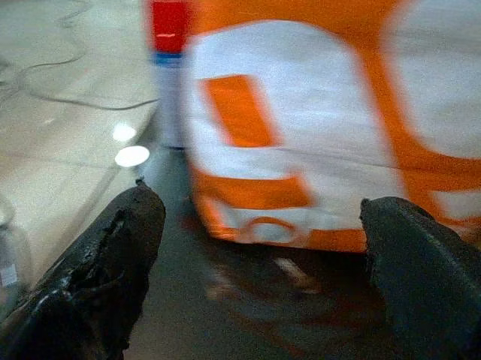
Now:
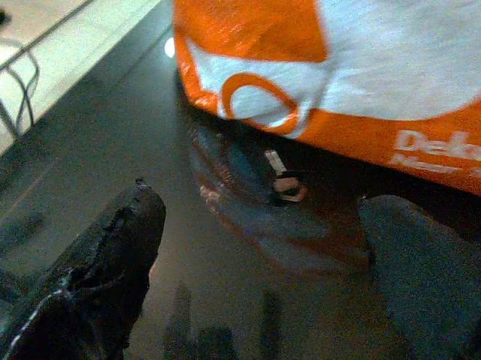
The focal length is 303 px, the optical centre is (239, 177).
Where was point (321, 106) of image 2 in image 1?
[317, 226]
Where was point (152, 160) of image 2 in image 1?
[202, 291]
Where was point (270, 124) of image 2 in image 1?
[281, 242]
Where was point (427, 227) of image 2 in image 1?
on the gripper
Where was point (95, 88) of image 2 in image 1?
hidden
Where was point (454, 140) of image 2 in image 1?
hidden
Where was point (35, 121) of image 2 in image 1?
hidden
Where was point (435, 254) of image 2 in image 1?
on the gripper
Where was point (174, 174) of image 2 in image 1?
[222, 298]
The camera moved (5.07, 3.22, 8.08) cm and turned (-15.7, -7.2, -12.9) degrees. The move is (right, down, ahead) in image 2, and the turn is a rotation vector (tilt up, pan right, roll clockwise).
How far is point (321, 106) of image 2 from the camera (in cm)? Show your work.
Same point in image 1: (317, 226)
Lens distortion: small
Corrected for the turn = (317, 226) rotated by (15.7, 7.2, 12.9) degrees = (354, 164)
Disparity in y = 164 - 106 = 58 px
Pixels from centre = 164 - 177 = -13 px
Depth = (focal length × move down - pixels from centre × move ahead) / disparity = (303 × 3.22 - (-13) × 8.08) / 58 = (975.66 - (-105.04)) / 58 = 1080.7 / 58 = 18.6 cm
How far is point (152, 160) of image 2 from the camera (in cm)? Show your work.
Same point in image 1: (202, 291)
Lens distortion: small
Corrected for the turn = (202, 291) rotated by (15.7, 7.2, 12.9) degrees = (227, 197)
Disparity in x = 227 - 152 = 75 px
Pixels from centre = 227 - 239 = -12 px
Depth = (focal length × move right - pixels from centre × move ahead) / disparity = (303 × 5.07 - (-12) × 8.08) / 75 = (1536.21 - (-96.96)) / 75 = 1633.17 / 75 = 21.8 cm
